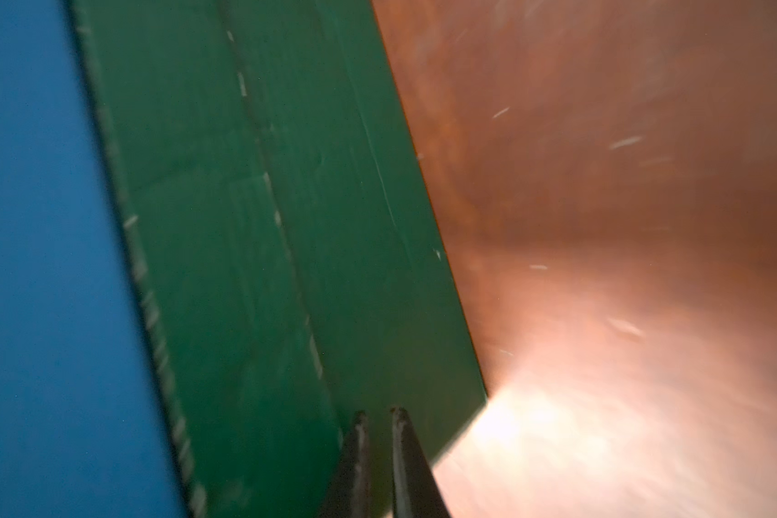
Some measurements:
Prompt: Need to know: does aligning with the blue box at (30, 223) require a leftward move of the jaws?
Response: yes

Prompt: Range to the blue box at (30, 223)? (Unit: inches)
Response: 2.6 inches

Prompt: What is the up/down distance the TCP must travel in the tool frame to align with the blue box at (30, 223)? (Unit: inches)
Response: 2.5 inches up

